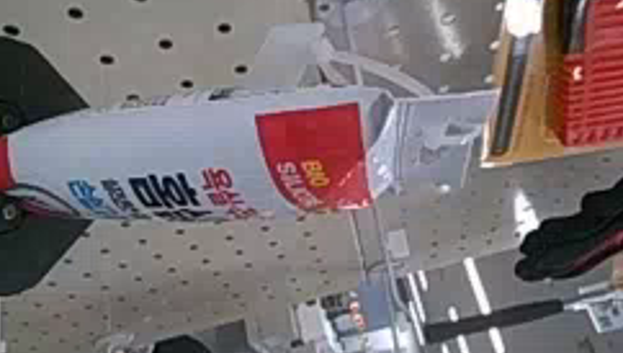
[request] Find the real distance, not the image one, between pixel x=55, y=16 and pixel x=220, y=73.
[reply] about 8.0 cm
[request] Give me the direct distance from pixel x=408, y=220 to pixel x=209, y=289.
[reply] about 19.1 cm
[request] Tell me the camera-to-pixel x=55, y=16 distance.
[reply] about 24.3 cm
